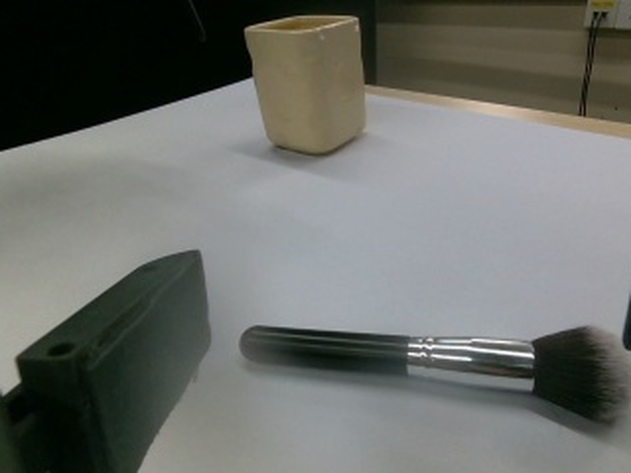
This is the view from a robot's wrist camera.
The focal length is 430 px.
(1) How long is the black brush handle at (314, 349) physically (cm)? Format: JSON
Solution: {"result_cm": 7.6}
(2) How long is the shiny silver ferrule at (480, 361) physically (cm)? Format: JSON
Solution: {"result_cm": 5.0}
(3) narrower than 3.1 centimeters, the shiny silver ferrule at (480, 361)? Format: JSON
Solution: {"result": true}
